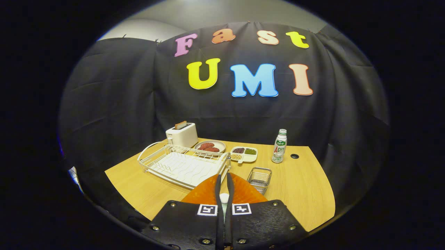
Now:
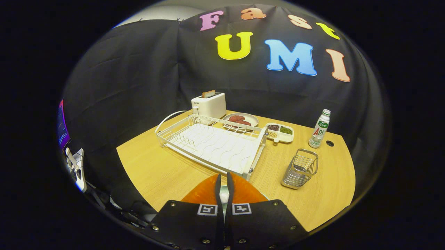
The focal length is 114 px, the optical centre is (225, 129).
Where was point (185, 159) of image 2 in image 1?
[164, 181]
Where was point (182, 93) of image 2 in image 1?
[158, 121]
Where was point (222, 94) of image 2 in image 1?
[193, 124]
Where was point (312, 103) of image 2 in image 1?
[275, 122]
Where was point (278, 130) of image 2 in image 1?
[243, 152]
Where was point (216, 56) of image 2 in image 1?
[187, 86]
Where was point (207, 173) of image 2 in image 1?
[183, 191]
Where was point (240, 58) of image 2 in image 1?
[208, 87]
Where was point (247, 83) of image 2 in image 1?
[214, 111]
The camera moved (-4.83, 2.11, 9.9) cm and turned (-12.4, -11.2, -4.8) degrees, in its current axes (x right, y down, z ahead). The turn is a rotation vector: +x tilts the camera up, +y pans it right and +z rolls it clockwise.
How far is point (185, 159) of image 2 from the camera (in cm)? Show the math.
Match in image 1: (164, 181)
Lens distortion: too large to triangulate
Estimated depth ≈ 38.6 cm
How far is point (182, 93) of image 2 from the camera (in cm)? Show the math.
Match in image 1: (158, 121)
Lens distortion: too large to triangulate
Estimated depth ≈ 97.9 cm
